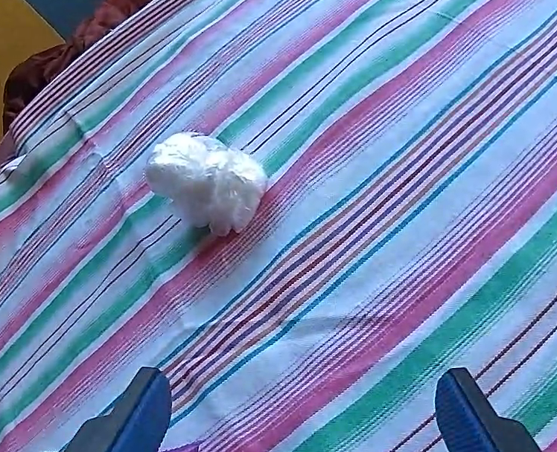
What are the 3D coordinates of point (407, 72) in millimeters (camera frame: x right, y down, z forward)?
(70, -85, 234)

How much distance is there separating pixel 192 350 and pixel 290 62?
7.28 inches

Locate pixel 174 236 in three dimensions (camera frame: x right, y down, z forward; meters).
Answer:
(-0.059, 0.006, 0.257)

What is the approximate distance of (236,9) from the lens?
0.345 m

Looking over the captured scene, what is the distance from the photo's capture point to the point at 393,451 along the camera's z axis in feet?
0.487

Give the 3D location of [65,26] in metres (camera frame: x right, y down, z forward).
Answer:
(-0.405, -0.380, 0.739)

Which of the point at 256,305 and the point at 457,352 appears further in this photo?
the point at 256,305

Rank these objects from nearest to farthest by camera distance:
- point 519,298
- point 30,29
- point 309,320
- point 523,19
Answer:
point 519,298, point 309,320, point 523,19, point 30,29

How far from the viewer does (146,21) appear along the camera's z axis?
0.388 metres

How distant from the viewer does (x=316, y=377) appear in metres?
0.178

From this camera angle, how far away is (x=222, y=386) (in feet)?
0.638

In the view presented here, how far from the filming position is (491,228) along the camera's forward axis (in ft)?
0.564

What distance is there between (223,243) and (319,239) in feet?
0.183

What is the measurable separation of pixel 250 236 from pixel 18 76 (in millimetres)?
518

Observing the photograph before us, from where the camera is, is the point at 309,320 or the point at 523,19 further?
the point at 523,19

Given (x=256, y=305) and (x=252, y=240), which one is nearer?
(x=256, y=305)

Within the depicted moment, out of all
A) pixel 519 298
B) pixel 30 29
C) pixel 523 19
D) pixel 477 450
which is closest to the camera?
pixel 477 450

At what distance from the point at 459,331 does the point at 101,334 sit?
19.4 cm

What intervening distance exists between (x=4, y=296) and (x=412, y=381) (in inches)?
12.33

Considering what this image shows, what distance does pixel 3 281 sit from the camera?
1.071 ft

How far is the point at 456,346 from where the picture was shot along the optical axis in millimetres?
157

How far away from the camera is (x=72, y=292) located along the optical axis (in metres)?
0.278
